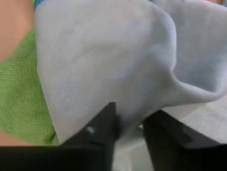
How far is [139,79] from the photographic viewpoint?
98 mm

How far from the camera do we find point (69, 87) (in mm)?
121

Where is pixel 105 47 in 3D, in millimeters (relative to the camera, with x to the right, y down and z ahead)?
(-5, -27, 122)

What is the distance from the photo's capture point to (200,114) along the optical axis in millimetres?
134

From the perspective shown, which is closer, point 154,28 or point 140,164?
point 154,28

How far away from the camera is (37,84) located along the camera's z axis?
15.7 centimetres

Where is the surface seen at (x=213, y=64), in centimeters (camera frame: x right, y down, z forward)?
(5.9, -1.2, 10.0)

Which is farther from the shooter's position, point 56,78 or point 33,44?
point 33,44

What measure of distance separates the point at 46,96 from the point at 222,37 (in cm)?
13.0

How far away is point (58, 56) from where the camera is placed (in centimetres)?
12.1

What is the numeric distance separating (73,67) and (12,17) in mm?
160

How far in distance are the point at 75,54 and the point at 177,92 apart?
0.245ft

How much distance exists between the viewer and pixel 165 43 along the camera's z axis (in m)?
0.102

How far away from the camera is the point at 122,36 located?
12.2 cm

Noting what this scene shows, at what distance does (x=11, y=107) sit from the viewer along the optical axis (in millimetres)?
162

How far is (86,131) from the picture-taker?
0.068 m

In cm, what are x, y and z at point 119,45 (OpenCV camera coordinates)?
(0.4, -2.8, 12.1)

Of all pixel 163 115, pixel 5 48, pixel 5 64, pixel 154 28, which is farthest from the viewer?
pixel 5 48

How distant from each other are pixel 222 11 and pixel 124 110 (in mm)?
106

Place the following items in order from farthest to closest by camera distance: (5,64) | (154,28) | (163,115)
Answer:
1. (5,64)
2. (154,28)
3. (163,115)

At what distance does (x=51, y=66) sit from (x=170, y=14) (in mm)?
96

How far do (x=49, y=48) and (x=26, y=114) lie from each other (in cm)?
7.8

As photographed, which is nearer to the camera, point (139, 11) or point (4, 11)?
point (139, 11)
